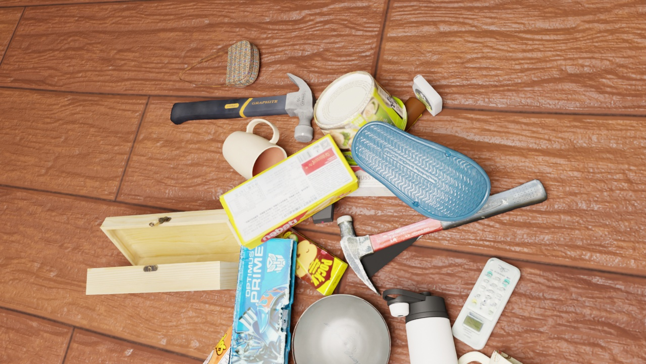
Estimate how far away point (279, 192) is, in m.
0.700
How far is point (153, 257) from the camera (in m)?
0.730
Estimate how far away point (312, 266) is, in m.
0.765
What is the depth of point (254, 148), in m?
0.803
